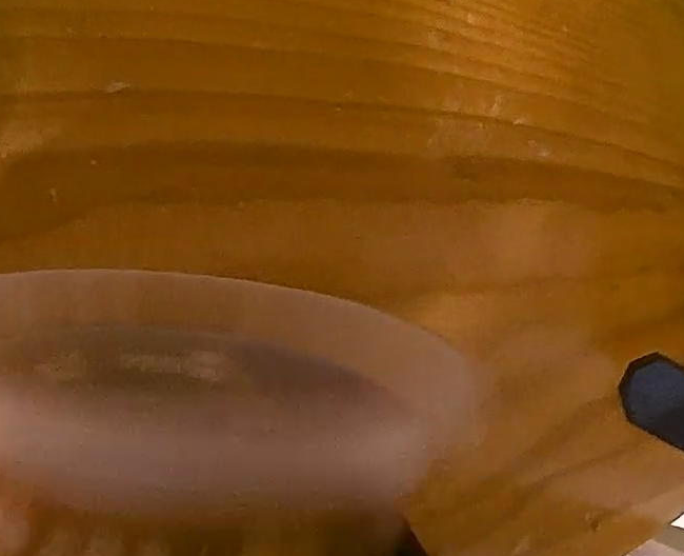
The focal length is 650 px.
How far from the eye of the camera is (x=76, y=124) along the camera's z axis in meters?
0.136

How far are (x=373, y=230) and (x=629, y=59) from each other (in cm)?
20.0

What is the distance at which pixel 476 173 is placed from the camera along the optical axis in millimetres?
212

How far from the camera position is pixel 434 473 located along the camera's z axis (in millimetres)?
200

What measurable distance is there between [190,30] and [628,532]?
0.968 ft

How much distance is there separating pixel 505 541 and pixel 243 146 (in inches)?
6.67

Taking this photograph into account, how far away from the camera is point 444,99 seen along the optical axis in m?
0.205

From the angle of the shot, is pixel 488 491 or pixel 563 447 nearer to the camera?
pixel 488 491

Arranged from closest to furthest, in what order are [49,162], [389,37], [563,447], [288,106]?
[49,162] → [288,106] → [389,37] → [563,447]

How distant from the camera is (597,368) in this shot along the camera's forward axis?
0.259 m

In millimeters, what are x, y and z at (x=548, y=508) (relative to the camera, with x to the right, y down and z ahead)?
(88, 87, 242)

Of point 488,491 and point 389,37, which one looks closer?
point 389,37

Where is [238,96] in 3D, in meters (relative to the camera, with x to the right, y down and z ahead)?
(-0.025, -0.047, 0.161)

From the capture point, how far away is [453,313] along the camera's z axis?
0.670ft

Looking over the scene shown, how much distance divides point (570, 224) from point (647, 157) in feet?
0.288

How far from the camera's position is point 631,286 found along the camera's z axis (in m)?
0.278

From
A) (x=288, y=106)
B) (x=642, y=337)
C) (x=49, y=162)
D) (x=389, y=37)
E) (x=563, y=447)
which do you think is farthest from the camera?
(x=642, y=337)

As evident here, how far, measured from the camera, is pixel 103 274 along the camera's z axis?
137 mm

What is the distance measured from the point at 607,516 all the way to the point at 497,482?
0.316ft

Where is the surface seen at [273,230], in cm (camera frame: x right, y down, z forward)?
(-1.7, -1.2, 16.6)

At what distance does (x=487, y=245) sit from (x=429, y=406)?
0.058m

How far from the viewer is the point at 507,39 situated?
0.228 metres

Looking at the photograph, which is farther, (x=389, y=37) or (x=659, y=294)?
(x=659, y=294)
